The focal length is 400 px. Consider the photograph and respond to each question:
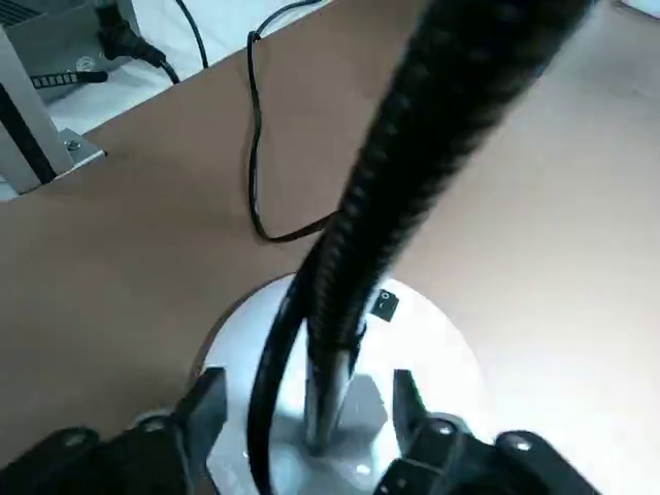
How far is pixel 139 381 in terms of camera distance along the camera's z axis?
0.199 metres

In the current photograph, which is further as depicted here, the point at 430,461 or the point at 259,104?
the point at 259,104

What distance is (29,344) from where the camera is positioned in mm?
204

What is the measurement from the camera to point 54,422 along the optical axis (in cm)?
18.3

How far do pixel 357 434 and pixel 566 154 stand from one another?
0.309 m

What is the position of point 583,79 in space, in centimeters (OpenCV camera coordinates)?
(27.9, -19.2, 44.0)

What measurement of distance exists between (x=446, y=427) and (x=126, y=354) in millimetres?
171

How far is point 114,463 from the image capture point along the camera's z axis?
9.6 centimetres

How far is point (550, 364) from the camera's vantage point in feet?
0.737

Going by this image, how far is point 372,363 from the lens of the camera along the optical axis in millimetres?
205

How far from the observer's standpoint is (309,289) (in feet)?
0.271

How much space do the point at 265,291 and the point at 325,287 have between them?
6.45 inches

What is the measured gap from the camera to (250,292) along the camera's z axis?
237mm

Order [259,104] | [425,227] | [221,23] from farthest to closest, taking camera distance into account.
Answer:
[221,23] > [259,104] > [425,227]

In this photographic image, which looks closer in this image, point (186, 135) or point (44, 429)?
point (44, 429)

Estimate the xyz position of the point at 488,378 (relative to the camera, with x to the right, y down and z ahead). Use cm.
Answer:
(8.5, 6.8, 21.6)

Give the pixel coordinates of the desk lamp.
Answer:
[340, 413]

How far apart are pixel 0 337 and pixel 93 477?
0.158m
